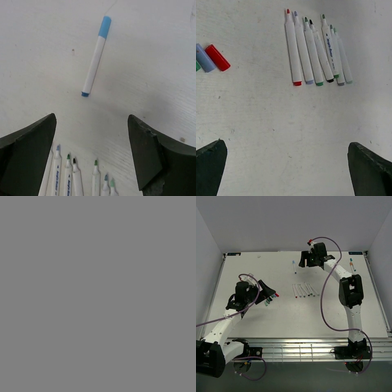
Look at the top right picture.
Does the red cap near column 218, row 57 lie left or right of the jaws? left
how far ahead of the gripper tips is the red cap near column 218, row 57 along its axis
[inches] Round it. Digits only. 5
